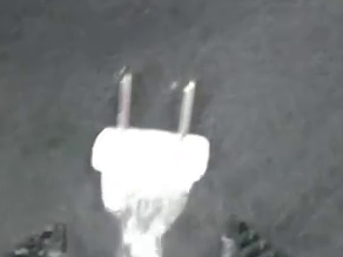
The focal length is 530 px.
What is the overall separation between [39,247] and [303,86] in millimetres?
70

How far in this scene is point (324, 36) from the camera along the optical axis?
0.124 m

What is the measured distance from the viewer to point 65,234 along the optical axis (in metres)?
0.127

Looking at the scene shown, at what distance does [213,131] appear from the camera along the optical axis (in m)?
0.128

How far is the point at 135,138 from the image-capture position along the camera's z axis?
12.4cm

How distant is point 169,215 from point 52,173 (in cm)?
3.1

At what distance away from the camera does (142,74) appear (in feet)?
0.397

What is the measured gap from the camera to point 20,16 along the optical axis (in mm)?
113

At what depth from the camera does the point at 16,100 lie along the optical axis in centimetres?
11.9

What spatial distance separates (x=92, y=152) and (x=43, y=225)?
23 millimetres

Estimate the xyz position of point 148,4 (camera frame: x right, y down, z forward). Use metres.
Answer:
(-0.005, -0.026, 0.116)

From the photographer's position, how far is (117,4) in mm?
115

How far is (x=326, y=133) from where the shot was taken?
0.431 feet

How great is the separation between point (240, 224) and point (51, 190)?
4.7cm

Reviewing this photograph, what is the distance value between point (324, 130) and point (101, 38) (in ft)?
0.187

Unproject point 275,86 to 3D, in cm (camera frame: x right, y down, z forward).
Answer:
(2.3, -0.9, 12.6)

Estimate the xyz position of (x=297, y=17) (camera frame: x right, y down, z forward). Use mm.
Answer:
(27, -24, 121)
